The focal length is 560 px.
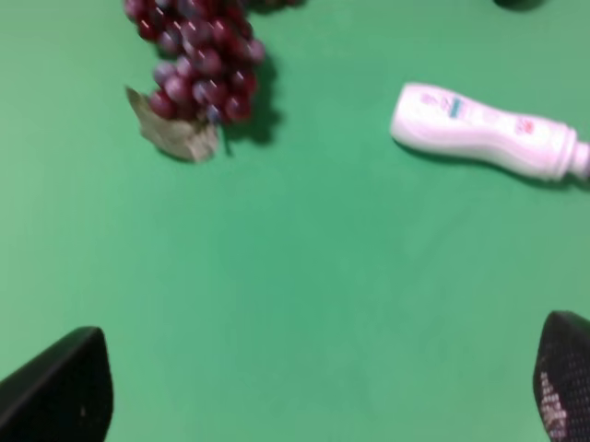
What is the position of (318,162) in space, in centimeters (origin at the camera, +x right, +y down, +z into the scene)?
(1.2, -4.1, 36.4)

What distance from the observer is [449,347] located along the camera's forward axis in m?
0.32

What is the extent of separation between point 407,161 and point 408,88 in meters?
0.05

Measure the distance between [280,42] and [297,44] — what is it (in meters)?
0.01

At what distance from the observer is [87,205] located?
13.54 inches

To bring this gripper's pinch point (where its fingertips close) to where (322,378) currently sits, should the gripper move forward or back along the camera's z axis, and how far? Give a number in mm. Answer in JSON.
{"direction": "forward", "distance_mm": 179}

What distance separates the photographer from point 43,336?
30.7 centimetres

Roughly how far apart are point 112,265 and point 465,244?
212 millimetres

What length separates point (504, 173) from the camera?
1.204ft

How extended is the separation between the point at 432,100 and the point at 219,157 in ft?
0.45

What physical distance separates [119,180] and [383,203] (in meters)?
0.17

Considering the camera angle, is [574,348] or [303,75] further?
[303,75]

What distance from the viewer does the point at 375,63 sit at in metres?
0.39

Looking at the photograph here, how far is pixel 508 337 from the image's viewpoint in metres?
0.11

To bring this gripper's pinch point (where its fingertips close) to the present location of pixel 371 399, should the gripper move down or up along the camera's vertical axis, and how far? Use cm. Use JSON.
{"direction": "down", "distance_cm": 6.3}

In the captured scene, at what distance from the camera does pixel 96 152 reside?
1.175 ft

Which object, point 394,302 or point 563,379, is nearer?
point 563,379

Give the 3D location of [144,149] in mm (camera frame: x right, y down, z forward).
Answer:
(-100, -48, 362)

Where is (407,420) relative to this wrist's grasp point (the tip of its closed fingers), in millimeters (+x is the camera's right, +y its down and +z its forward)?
(53, 72, 170)

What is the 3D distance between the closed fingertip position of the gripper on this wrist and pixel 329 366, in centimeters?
18.9

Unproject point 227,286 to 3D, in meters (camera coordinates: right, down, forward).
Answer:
(-0.042, 0.036, 0.326)

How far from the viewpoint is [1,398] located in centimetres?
7.9

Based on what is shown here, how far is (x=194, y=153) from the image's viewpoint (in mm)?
362

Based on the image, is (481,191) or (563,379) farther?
(481,191)

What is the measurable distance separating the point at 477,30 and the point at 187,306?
11.05 inches
